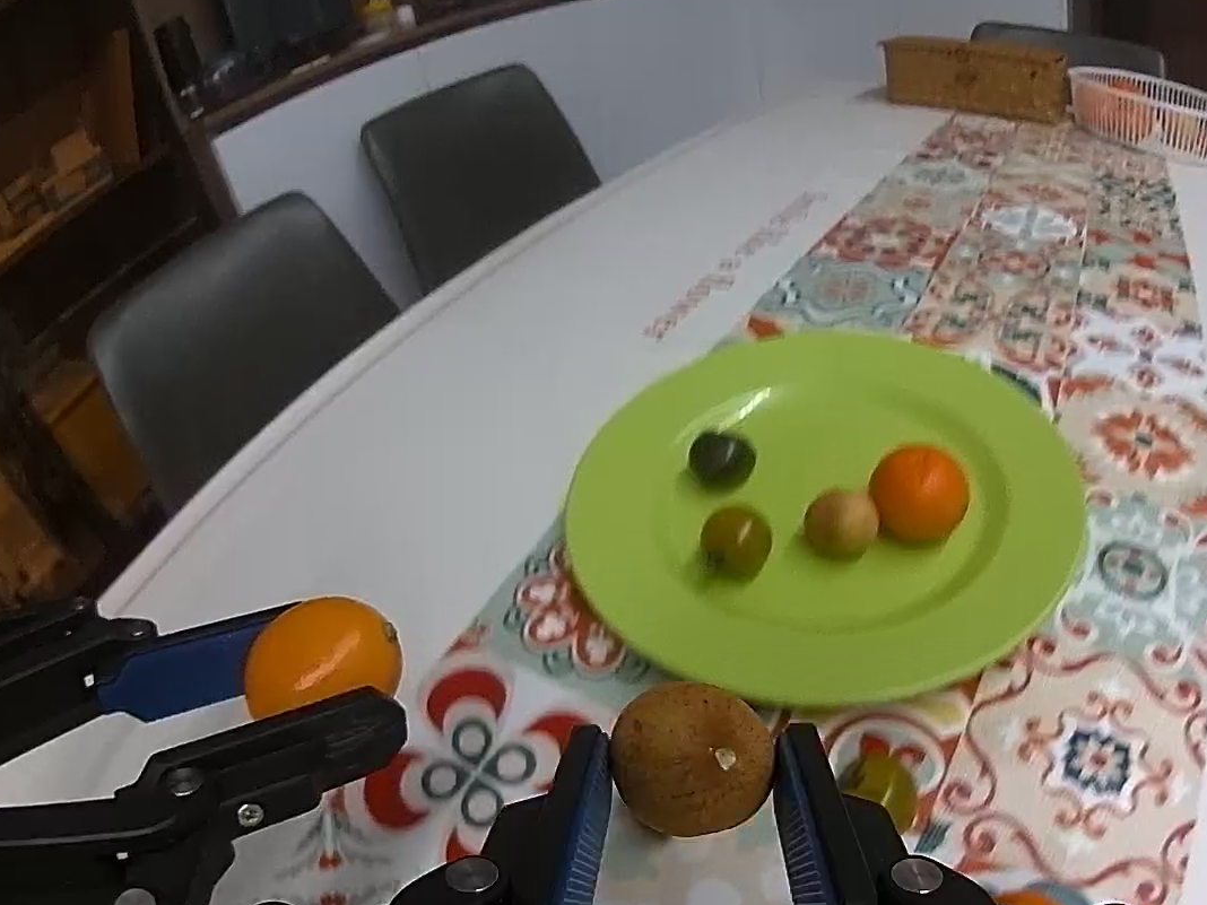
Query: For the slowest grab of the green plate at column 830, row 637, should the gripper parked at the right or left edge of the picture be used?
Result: left
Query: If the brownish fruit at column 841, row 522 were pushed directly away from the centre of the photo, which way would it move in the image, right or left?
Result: right
